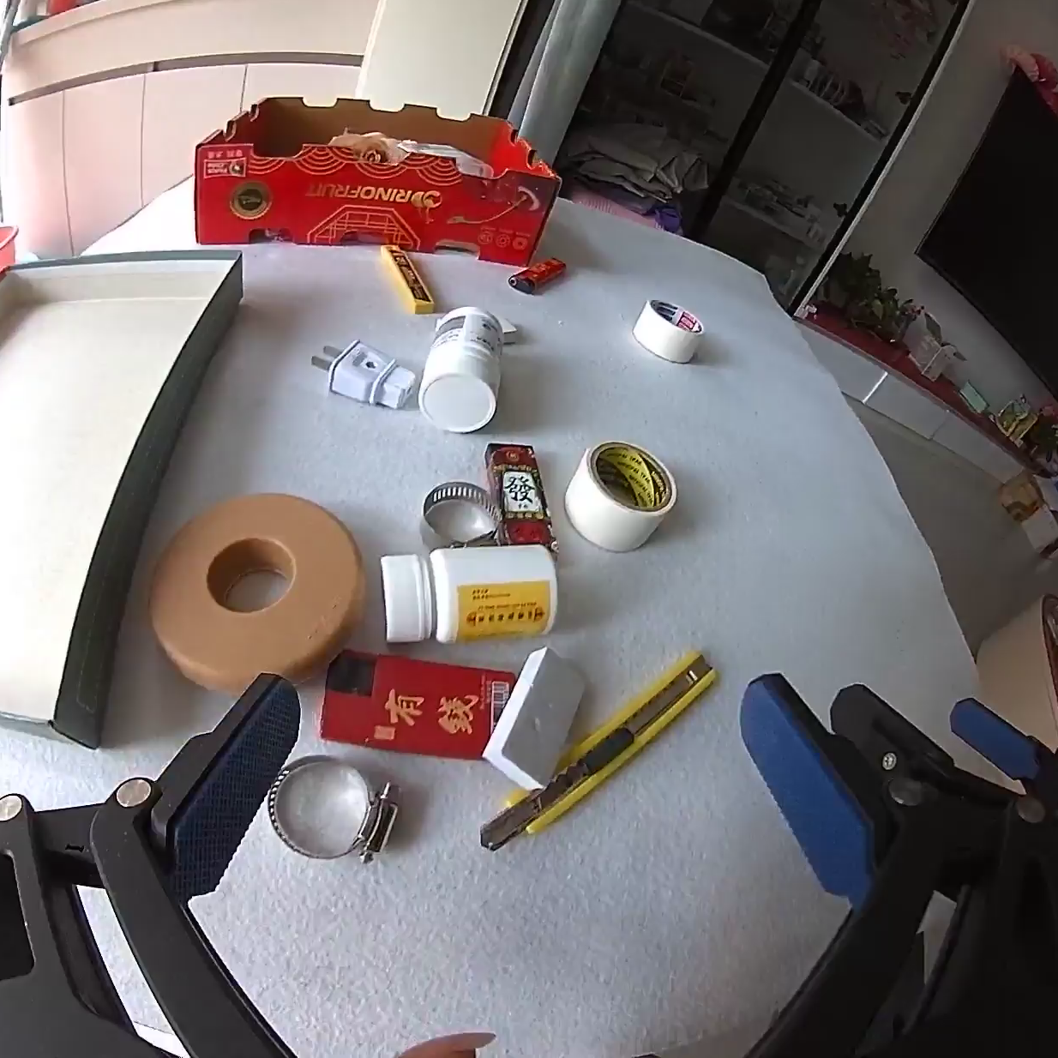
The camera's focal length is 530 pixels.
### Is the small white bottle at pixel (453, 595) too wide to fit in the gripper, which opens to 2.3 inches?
no

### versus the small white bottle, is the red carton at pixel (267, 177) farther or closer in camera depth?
farther

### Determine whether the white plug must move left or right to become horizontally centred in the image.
right

